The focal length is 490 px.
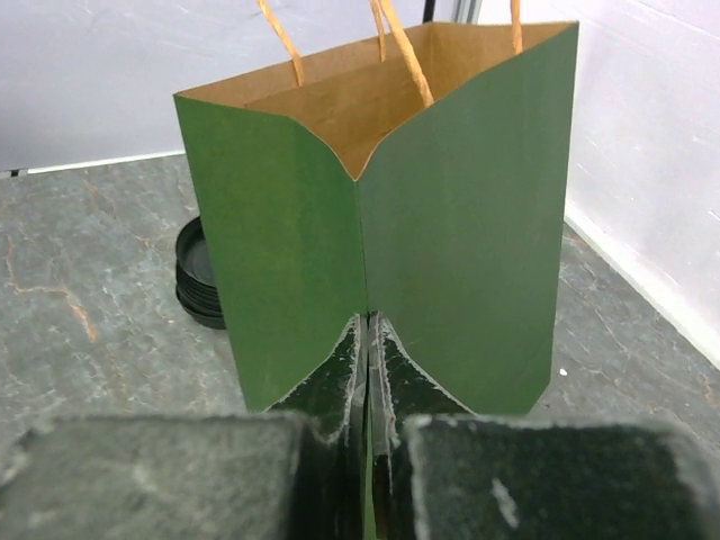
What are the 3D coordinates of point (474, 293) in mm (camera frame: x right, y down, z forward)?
(50, 10, 212)

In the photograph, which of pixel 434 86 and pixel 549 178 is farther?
pixel 434 86

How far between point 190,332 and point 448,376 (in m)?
0.307

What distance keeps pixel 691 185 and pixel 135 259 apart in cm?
57.1

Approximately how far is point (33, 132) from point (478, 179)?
0.679 m

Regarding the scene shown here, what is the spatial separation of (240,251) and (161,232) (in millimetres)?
380

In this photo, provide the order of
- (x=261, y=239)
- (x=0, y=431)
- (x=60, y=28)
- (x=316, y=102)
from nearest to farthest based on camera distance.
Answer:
1. (x=261, y=239)
2. (x=316, y=102)
3. (x=0, y=431)
4. (x=60, y=28)

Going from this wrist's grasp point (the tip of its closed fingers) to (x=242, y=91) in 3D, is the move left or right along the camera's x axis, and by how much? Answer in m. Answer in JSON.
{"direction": "left", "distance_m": 0.058}

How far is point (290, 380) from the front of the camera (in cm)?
20.8

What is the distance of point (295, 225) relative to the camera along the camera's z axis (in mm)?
169

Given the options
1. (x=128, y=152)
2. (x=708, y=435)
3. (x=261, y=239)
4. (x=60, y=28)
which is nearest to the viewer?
(x=261, y=239)

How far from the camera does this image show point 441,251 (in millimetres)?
181

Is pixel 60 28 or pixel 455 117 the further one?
pixel 60 28

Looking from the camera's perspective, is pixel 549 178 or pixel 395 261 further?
pixel 549 178

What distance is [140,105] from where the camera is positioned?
2.212 feet

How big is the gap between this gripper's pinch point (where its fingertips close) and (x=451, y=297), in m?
0.058

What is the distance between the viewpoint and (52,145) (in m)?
0.670

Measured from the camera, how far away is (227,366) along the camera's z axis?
0.424 meters

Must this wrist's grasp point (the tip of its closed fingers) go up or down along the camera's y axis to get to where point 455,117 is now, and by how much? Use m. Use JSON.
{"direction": "up", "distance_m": 0.071}

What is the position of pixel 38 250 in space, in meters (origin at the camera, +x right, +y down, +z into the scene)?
(-0.332, -0.020, 0.510)

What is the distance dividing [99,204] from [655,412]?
616 mm

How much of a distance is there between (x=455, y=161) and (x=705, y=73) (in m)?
0.421

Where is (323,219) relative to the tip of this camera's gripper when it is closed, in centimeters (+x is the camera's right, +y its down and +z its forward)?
(-1.4, -3.3, 0.6)

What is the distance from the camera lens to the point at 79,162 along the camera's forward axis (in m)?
0.694

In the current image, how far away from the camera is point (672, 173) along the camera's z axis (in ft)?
1.610

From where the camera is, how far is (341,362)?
0.105 m

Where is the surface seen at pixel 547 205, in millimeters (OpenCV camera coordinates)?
(102, -35, 262)
